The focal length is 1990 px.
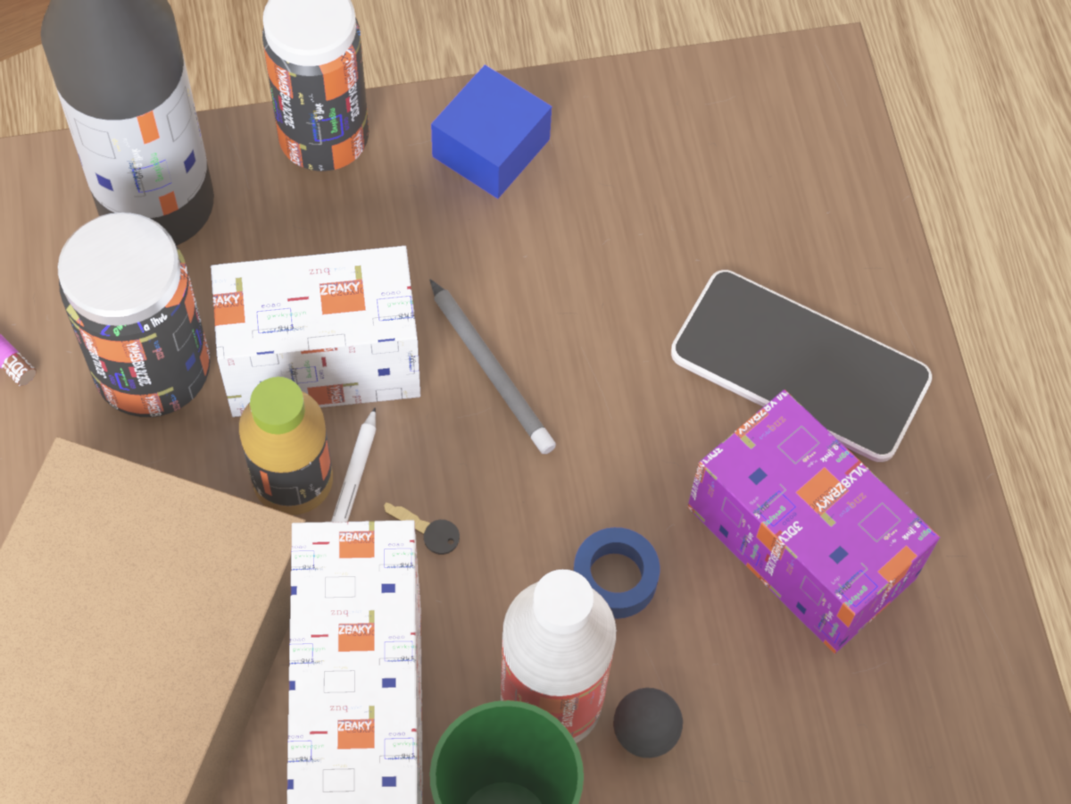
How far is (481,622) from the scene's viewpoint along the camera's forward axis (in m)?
1.178

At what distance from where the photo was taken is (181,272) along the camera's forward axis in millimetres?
1140

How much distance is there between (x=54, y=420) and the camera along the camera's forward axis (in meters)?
1.227

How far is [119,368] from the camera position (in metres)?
1.163

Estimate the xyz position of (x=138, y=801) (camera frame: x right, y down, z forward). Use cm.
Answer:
(-21.1, 21.2, 105.4)

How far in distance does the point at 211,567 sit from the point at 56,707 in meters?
0.112

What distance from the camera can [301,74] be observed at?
1.205 metres

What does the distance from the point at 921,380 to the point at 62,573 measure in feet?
1.757

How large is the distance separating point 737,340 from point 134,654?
42.4 cm

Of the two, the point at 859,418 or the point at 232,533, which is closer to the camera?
the point at 232,533

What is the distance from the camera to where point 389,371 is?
1.202 metres

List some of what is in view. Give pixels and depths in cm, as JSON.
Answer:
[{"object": "box", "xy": [319, 326], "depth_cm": 116.9}]

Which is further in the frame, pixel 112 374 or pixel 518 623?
pixel 112 374

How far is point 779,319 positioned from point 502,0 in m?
1.340

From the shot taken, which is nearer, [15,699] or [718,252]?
[15,699]

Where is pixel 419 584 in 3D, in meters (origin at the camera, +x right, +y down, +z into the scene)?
(-0.069, 0.109, 1.188)

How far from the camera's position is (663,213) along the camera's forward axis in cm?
130.3

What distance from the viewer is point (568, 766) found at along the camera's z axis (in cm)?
104.7
